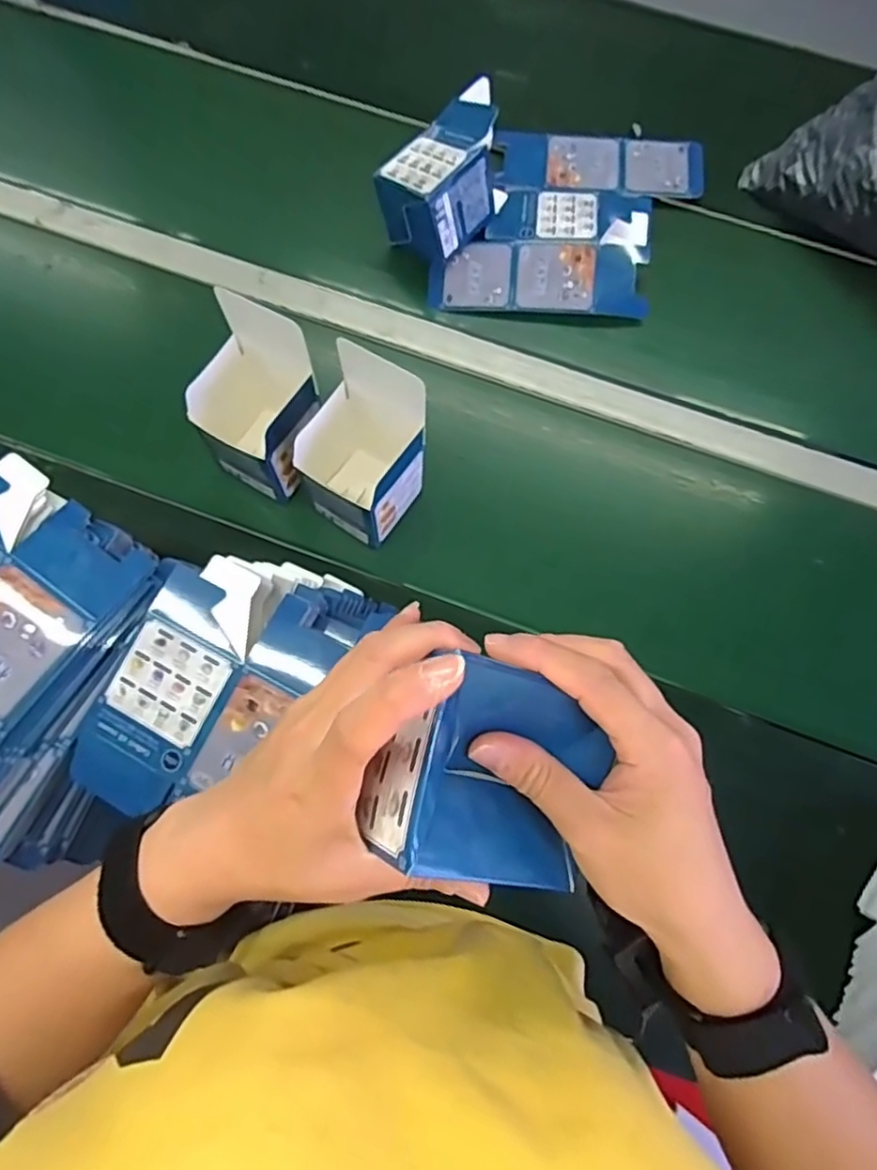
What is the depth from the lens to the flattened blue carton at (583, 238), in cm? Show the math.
Opposite edges: (430, 305), (701, 148)
True size across the line of sight ≈ 34.4 cm
Apparent size = sqrt((701 - 430)^2 + (305 - 148)^2) = 313 px
Focal length ≈ 650 px
Depth = focal length * true size / apparent size = 650 * 34.4 / 313 = 71.4 cm
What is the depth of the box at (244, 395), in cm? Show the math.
Opposite edges: (279, 313), (234, 476)
True size across the line of sight ≈ 15.5 cm
Apparent size = sqrt((279 - 234)^2 + (476 - 313)^2) = 169 px
Depth = focal length * true size / apparent size = 650 * 15.5 / 169 = 59.6 cm
